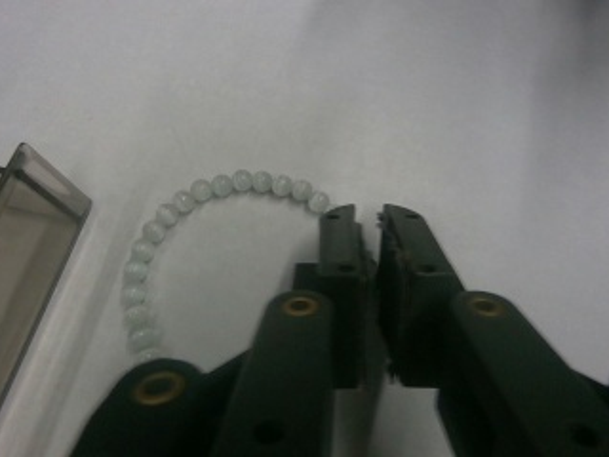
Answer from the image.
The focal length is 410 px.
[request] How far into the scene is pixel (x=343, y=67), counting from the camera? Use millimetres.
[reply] Approximately 133mm.
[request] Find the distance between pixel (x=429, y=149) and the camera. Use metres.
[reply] Approximately 0.121m.
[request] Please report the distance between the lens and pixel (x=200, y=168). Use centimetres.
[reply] Approximately 12.1cm.
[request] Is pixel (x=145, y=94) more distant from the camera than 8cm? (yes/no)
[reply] Yes.
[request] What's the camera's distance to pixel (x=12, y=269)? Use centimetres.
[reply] Approximately 9.5cm.
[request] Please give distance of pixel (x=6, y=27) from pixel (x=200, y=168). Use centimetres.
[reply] Approximately 8.9cm.
